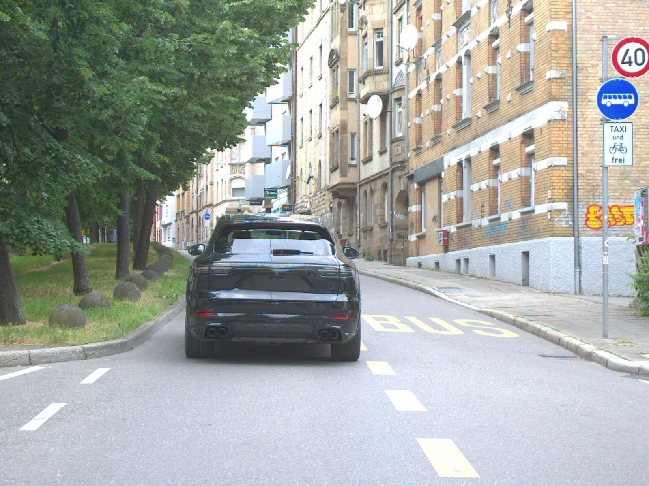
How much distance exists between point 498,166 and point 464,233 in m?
5.18

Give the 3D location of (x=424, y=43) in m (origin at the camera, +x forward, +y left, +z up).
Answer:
(50.16, -3.58, 7.14)

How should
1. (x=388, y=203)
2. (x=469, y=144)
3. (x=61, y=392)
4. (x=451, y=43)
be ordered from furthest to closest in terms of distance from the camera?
(x=388, y=203), (x=451, y=43), (x=469, y=144), (x=61, y=392)

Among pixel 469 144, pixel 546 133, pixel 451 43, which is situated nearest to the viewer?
pixel 546 133

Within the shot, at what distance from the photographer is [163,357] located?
629 inches

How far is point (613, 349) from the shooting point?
18.2 m

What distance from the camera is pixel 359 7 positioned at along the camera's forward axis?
66.1 m

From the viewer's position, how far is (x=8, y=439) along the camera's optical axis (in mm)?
9745

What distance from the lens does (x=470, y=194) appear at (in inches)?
1748

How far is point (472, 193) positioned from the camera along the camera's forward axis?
44.3 metres

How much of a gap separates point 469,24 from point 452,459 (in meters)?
36.3

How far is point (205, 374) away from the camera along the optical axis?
46.4 ft

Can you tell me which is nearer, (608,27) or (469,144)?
(608,27)

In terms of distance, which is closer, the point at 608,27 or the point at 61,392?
the point at 61,392

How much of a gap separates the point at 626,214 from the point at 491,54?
9549mm

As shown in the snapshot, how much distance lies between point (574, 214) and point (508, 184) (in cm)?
664

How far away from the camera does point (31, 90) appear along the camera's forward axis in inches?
713

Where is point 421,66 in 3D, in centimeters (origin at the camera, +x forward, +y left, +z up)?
(5340, -372, 674)

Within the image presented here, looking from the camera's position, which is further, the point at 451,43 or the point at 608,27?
the point at 451,43

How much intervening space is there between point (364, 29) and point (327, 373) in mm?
52772

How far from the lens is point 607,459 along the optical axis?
9354mm

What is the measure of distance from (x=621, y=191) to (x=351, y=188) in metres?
33.5

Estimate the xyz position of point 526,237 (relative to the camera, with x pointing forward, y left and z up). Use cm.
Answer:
(3704, -536, 15)
